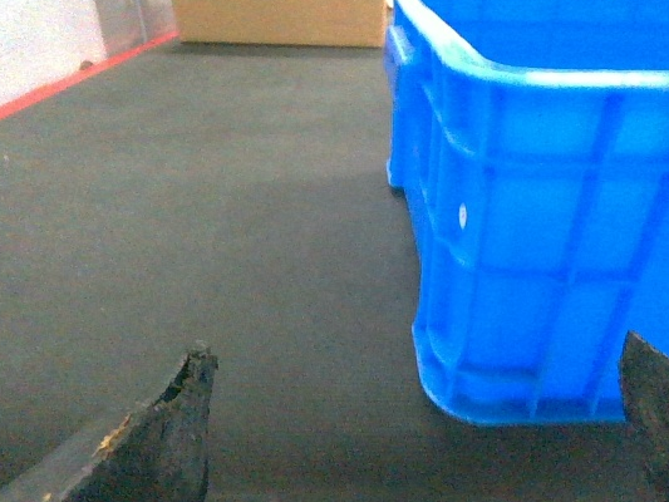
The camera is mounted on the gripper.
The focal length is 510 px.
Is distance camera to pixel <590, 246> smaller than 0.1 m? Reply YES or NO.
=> NO
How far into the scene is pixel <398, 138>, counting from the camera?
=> Looks like 0.400 m.
